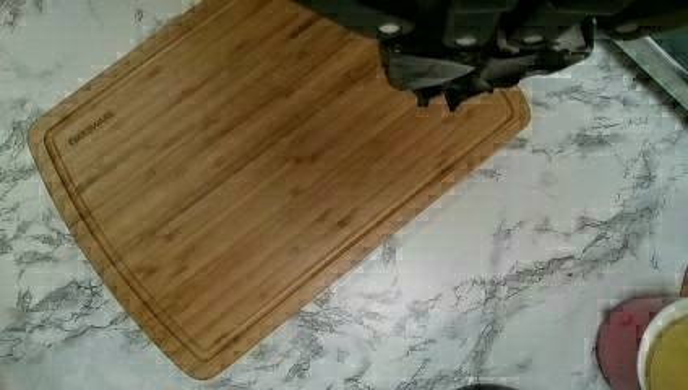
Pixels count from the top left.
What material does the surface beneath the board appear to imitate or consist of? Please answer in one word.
Marble
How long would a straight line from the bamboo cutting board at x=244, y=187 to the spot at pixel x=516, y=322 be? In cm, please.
28.1 cm
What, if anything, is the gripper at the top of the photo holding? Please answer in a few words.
Nothing visible
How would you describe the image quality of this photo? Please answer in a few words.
Soft, with blocky compression artifacts
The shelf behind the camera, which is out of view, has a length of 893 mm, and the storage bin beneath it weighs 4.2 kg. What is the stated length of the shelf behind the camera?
The stated length of the shelf is 893 mm.
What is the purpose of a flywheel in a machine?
A flywheel stores rotational energy and helps to keep a machine's speed steady.
